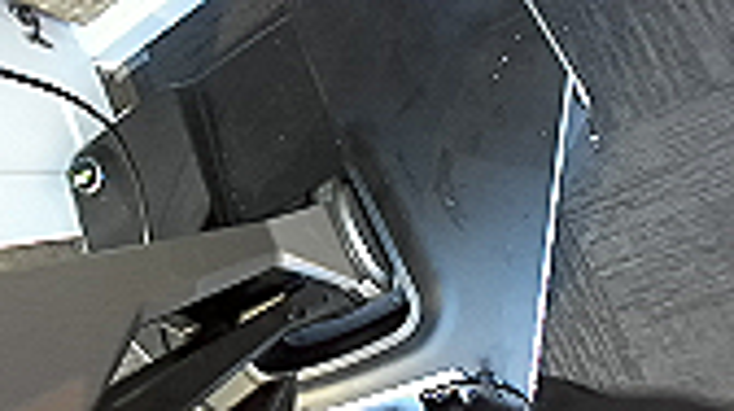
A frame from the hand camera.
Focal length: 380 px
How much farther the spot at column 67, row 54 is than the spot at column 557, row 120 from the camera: thirty-six centimetres.
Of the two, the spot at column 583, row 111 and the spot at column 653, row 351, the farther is the spot at column 653, row 351.
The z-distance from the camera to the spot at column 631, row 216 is fifty-nine centimetres.
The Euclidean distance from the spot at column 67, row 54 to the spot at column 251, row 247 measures seventy-six centimetres.
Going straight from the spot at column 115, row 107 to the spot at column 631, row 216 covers one hundred two centimetres.
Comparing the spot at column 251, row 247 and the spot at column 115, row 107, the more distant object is the spot at column 115, row 107.
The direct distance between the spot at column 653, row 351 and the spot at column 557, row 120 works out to forty-six centimetres.
